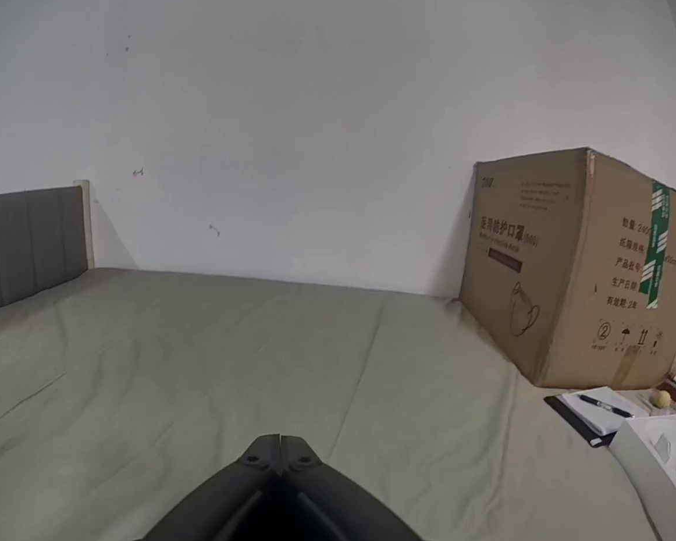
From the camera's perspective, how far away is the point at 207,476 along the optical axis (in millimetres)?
316

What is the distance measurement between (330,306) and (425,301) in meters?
0.358

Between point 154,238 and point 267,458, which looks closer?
point 267,458

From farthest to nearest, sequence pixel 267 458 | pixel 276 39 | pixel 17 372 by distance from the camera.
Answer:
pixel 276 39, pixel 17 372, pixel 267 458

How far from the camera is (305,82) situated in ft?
3.420

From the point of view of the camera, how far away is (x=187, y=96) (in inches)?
40.88

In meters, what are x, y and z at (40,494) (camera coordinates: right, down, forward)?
(-0.325, 0.251, 0.204)

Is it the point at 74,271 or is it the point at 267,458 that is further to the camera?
the point at 74,271

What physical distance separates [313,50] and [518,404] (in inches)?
46.90

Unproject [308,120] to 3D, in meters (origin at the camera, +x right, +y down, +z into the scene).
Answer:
(-0.085, -0.521, 1.075)

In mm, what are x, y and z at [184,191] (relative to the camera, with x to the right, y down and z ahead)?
(-562, -306, 1122)

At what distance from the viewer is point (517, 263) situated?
0.800 m

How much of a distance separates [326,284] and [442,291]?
1.426 feet

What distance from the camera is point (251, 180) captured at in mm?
1120

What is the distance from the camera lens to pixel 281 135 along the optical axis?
1.086 meters

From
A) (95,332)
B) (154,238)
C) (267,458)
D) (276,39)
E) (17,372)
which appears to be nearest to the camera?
(267,458)

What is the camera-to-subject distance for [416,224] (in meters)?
1.160

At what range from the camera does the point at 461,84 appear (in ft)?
3.412

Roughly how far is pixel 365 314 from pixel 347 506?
0.868m

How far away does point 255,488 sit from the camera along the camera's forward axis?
6.7cm

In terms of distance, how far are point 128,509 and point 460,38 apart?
1.510 metres

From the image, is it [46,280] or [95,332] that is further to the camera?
[46,280]

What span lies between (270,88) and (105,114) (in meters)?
0.700
